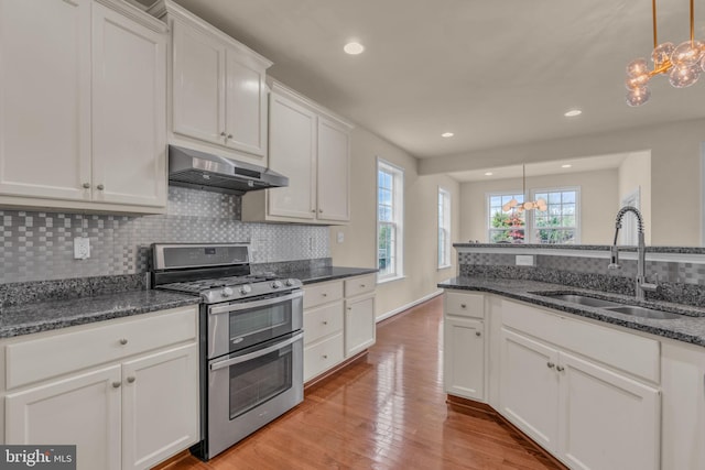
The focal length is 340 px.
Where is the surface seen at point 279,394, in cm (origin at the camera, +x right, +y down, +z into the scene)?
(-50, 109, 231)

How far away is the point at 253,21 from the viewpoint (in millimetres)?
2309

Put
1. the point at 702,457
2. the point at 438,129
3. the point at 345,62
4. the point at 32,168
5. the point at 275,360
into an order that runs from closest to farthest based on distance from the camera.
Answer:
1. the point at 702,457
2. the point at 32,168
3. the point at 275,360
4. the point at 345,62
5. the point at 438,129

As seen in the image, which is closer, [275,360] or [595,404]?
[595,404]

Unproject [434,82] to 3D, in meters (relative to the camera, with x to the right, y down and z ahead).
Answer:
(0.78, -1.45, 3.20)

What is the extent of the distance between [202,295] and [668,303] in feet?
8.15

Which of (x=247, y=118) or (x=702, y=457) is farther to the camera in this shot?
(x=247, y=118)

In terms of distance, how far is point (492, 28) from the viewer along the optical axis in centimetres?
237

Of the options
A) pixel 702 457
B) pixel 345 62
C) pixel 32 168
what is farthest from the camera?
pixel 345 62

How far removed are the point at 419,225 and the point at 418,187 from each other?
0.69 metres

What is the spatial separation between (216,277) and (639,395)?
8.08 ft

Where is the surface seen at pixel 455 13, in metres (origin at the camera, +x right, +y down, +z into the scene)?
(0.68, -1.46, 2.22)

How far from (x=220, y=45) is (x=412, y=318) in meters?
4.27

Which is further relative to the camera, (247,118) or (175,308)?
(247,118)

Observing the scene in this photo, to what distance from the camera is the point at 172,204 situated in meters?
2.32

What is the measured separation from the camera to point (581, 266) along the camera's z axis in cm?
230

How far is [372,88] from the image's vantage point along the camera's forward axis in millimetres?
3348

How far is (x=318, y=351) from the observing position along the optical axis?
2.80 metres

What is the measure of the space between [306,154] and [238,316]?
161 centimetres

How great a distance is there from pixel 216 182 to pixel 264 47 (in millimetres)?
1161

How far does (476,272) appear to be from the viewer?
2.89 m

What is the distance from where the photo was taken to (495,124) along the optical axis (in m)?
4.38

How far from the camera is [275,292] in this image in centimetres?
228
